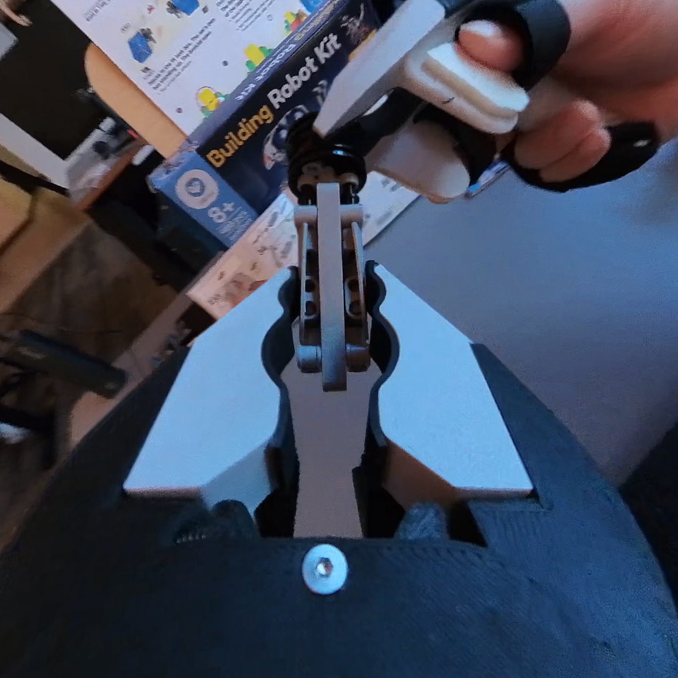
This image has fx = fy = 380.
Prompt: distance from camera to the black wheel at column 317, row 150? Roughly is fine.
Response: Around 14 centimetres.

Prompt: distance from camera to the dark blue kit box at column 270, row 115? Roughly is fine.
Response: Around 41 centimetres.

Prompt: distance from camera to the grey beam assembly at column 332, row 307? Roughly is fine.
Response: Around 12 centimetres.

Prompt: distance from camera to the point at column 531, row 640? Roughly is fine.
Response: Around 5 centimetres.

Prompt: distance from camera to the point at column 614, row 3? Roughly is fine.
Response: Around 13 centimetres.

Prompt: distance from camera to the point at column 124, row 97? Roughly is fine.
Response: Around 44 centimetres.

